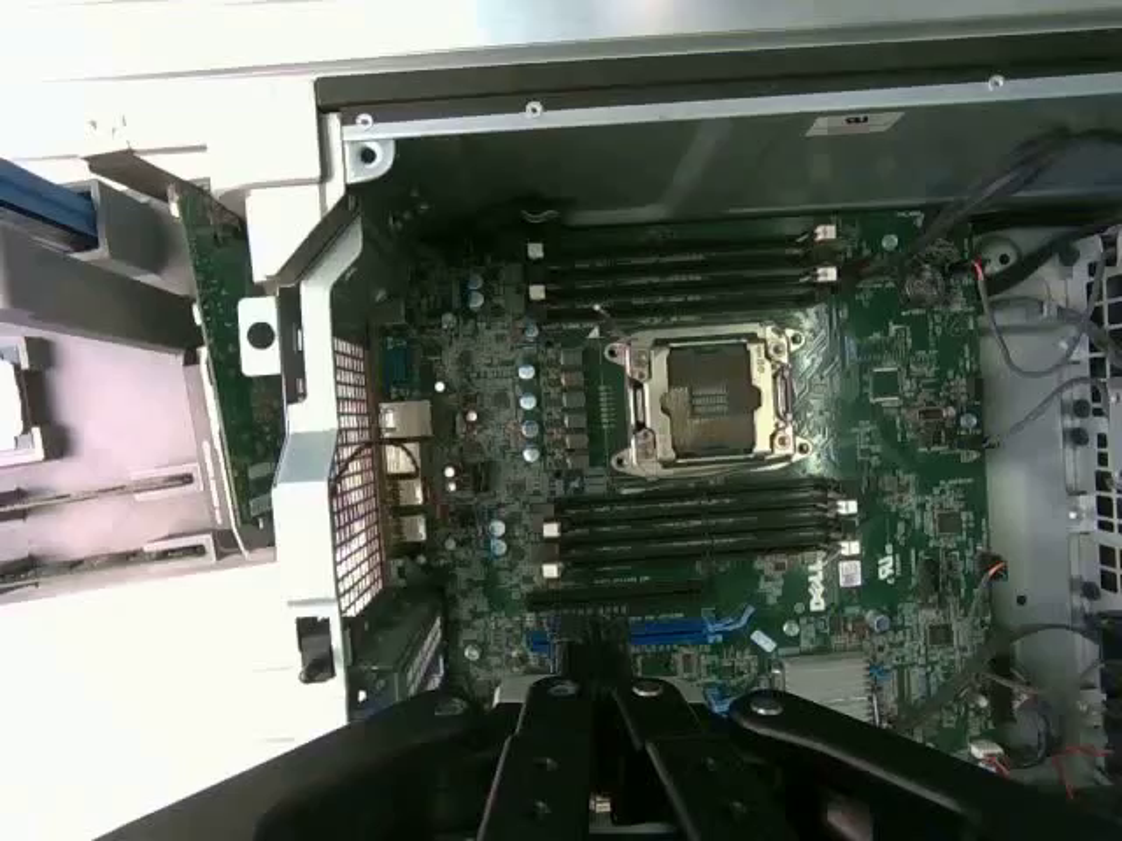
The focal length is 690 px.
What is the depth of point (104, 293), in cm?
28.3
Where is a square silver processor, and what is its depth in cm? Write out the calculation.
Location: (710, 389)
Endpoints: (628, 405), (790, 395)
Span in the image = √((790 − 628)² + (405 − 395)²) = 162 px
Physical span ≈ 8.3 cm
Depth = focal length × physical span / span in the image = 690 × 8.3 / 162 = 35.4 cm
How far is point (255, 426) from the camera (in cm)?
31.1
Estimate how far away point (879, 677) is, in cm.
35.7
